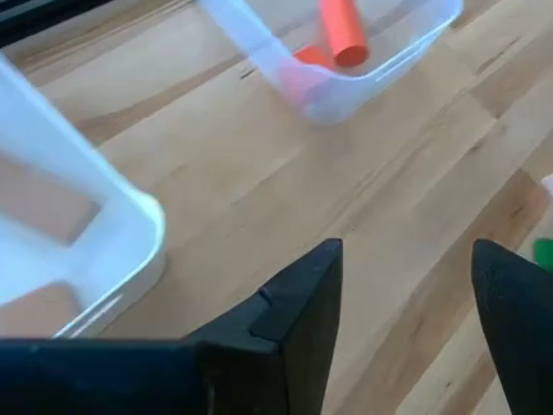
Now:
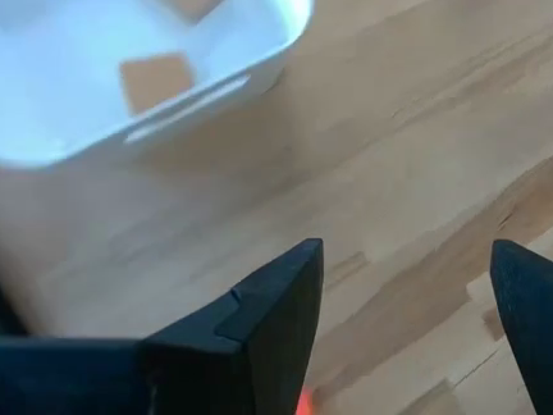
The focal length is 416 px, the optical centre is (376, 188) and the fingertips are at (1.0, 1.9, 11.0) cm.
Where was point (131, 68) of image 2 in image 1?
[1, 312]
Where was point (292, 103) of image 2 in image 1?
[184, 289]
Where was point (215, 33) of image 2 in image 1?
[92, 249]
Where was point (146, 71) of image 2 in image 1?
[21, 310]
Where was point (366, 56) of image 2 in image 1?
[245, 225]
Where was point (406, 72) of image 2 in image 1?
[286, 227]
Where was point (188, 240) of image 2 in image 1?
out of view
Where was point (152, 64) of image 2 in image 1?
[28, 301]
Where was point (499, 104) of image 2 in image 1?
[381, 226]
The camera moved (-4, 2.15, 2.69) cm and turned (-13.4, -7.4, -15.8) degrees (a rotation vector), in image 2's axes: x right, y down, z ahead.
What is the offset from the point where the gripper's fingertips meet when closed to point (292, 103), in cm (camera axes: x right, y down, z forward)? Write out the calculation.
Same point in image 1: (184, 289)
Lens distortion: small
Without the rotation = (184, 289) rotated by (13.4, 7.4, 15.8) degrees = (242, 143)
Shift in x = 242 - 292 = -50 px
Pixels from centre = 242 - 376 = -134 px
Depth = (focal length · move right - pixels from centre · move ahead) / shift = (416 · (-4) - (-134) · 2.69) / (-50) = (-1664 - (-360.46)) / (-50) = -1303.54 / (-50) = 26.1 cm
Right of the camera = (x - centre x) · depth / focal length = (292 - 376) · 26.1 / 416 = -5.3 cm
Down from the camera = (y - centre y) · depth / focal length = (103 - 188) · 26.1 / 416 = -5.3 cm
Offset = (right, down, depth) - fingertips = (-5.3, -5.3, 26.1) - (1.0, 1.9, 11.0) = (-6.3, -7.2, 15.1) cm
Between the fingers? no
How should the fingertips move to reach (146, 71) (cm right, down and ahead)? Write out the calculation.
Same point in image 1: (21, 310)
Lens distortion: small
Without the rotation = (21, 310) rotated by (13.4, 7.4, 15.8) degrees = (104, 122)
Shift in y = 122 - 71 = 51 px
Pixels from centre = 122 - 188 = -66 px
Depth = (focal length · move down - pixels from centre · move ahead) / shift = (416 · 2.15 - (-66) · 2.69) / 51 = (894.4 - (-177.54)) / 51 = 1071.94 / 51 = 21.0 cm
Right of the camera = (x - centre x) · depth / focal length = (146 - 376) · 21.0 / 416 = -11.6 cm
Down from the camera = (y - centre y) · depth / focal length = (71 - 188) · 21.0 / 416 = -5.9 cm
Offset = (right, down, depth) - fingertips = (-11.6, -5.9, 21.0) - (1.0, 1.9, 11.0) = (-12.6, -7.8, 10.0) cm
Between the fingers? no
